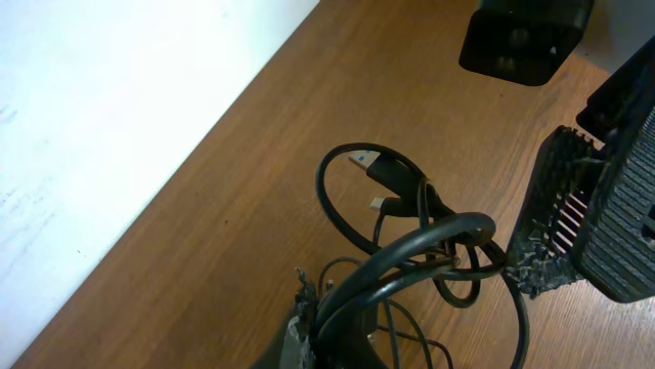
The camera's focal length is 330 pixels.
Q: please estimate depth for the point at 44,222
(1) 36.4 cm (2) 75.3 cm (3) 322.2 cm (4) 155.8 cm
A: (1)
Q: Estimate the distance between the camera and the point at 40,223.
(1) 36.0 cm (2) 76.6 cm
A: (1)
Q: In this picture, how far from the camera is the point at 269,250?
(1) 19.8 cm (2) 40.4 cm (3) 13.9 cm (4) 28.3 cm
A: (2)
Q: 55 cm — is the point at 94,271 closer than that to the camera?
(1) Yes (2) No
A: (1)
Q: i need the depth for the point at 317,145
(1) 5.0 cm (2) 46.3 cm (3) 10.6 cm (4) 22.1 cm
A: (2)
